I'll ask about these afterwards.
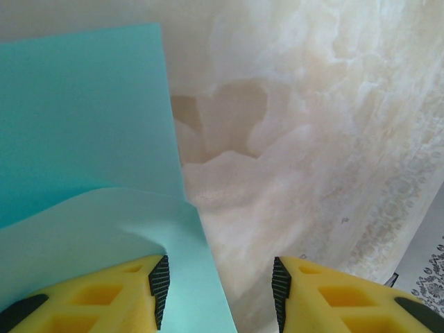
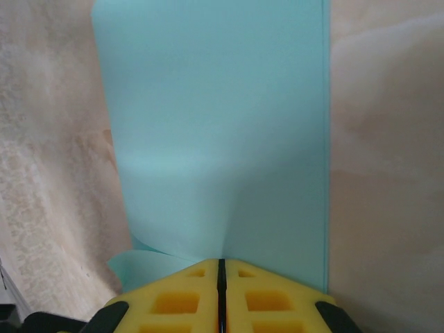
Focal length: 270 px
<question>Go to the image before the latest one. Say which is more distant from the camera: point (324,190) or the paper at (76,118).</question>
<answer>Point (324,190).</answer>
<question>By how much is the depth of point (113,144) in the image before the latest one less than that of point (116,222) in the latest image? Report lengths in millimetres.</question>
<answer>81 mm.</answer>
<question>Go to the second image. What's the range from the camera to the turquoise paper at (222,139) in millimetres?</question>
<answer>84 mm.</answer>
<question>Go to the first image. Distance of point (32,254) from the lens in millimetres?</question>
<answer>62 mm.</answer>
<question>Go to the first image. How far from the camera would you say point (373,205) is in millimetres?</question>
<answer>245 mm.</answer>
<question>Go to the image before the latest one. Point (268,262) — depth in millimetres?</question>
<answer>148 mm.</answer>
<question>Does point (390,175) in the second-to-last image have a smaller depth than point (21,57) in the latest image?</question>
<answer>No.</answer>
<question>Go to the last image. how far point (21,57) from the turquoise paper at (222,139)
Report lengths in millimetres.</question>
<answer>186 mm.</answer>
